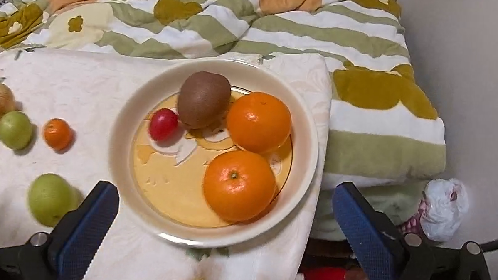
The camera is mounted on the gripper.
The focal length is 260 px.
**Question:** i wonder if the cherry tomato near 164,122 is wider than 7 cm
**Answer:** No.

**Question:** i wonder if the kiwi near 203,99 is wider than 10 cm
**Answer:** No.

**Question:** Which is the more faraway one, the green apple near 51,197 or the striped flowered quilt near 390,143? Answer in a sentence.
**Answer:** Depth comparison of the green apple near 51,197 and the striped flowered quilt near 390,143: the farther is the striped flowered quilt.

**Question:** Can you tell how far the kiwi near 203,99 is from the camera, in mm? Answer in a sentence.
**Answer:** In camera coordinates, the kiwi near 203,99 has a depth of 242 mm.

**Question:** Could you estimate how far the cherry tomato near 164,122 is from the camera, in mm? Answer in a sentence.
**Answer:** The distance from the camera to the cherry tomato near 164,122 is 244 mm.

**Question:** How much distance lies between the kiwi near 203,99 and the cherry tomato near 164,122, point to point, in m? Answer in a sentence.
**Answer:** The kiwi near 203,99 and the cherry tomato near 164,122 are 0.044 m apart.

